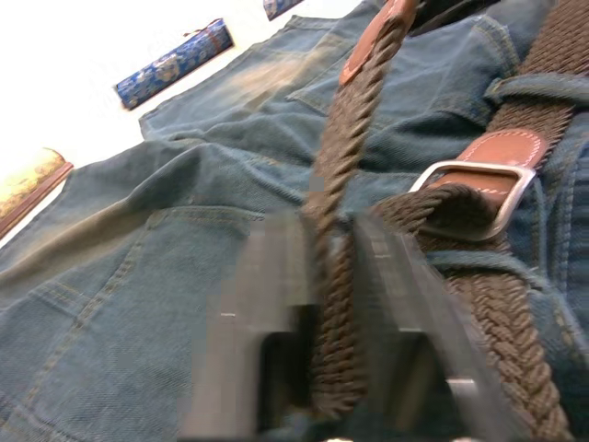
How far back from the braided belt at (340, 166) is the point at (468, 265) along the optical axis? Measure in cm. Just the number.
2.1

Can you tell how far the point at (415, 70) is from the camera? Measure in cm. Just the number.
28.4

Estimate the extra distance from the camera to the point at (99, 221) compared with the point at (144, 399). Measure in cm. Just the number.
10.8

From the braided belt at (340, 166), how far is the point at (144, 399)? Measure in cm. Just the number.
15.3

For the point at (21, 397) and the point at (567, 172), whose distance to the camera is larger?
point at (21, 397)

From where this photo was taken, how far away is the point at (193, 338)? Measure in cm. Just the number.
18.7

Compute the norm of the vector from the point at (567, 172) to the point at (468, 265). Measure in cm. Just the number.
8.2

For the log: distance between the point at (415, 70) and the point at (21, 397)? Measure in cm. Just the number.
34.1

